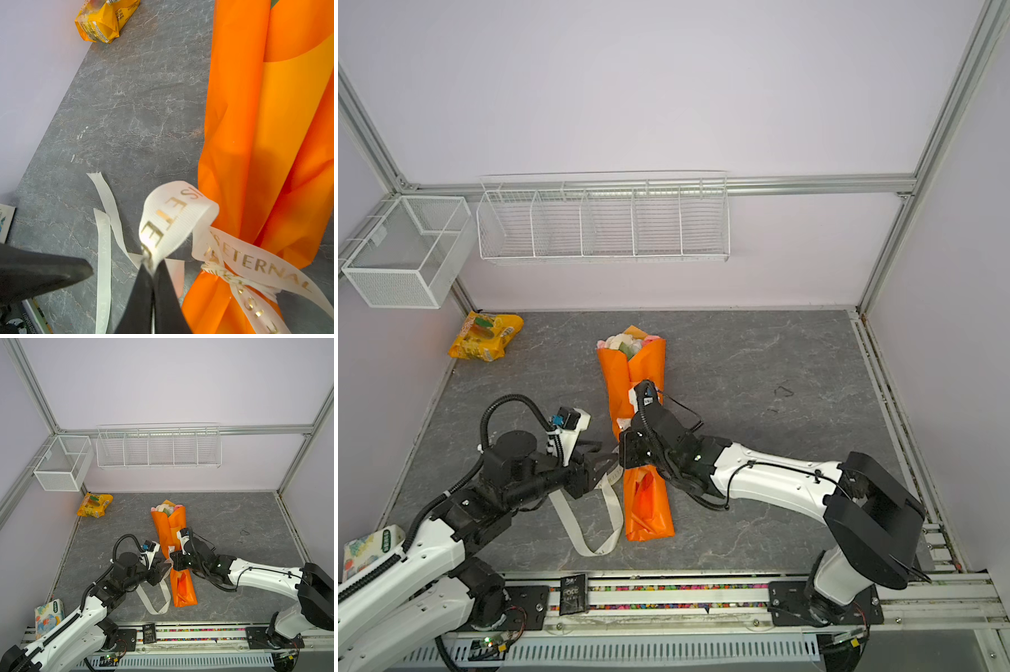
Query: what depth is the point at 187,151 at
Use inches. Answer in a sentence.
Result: The camera is 10.7 inches from the point at 187,151.
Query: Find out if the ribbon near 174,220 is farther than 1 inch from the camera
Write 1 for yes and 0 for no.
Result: 1
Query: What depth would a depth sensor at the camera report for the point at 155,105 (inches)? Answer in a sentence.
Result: That's 12.8 inches.
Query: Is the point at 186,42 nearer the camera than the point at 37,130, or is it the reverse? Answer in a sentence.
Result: I'd say the point at 186,42.
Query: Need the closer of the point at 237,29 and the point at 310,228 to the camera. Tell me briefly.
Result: Going with the point at 310,228.
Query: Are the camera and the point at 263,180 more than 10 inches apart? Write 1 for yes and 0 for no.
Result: 0
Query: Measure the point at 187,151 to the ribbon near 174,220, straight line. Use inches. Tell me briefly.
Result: Just about 7.6 inches.
